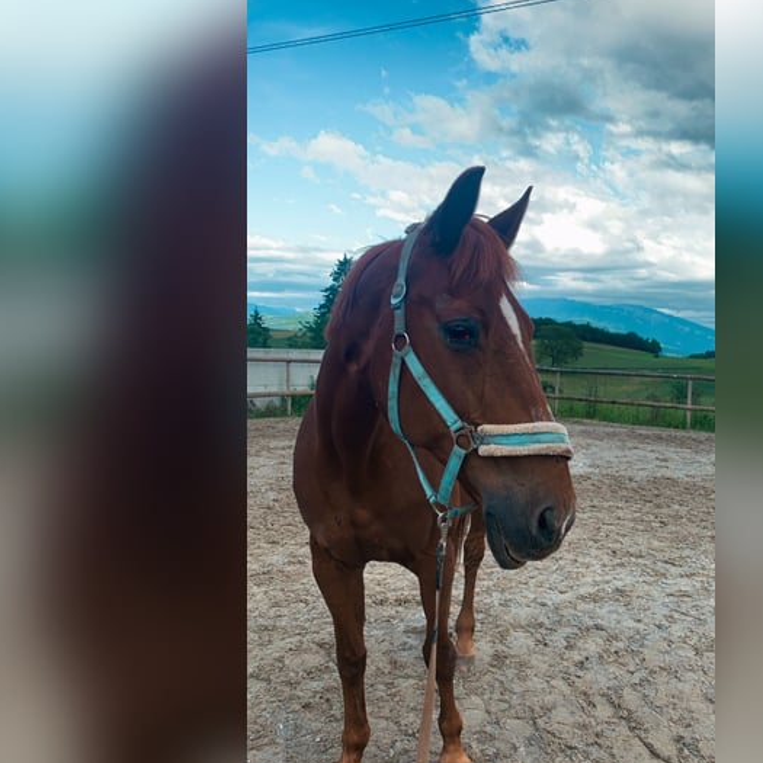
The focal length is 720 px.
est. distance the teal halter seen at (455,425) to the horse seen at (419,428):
0.14 m
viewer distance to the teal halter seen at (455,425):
1.62 m
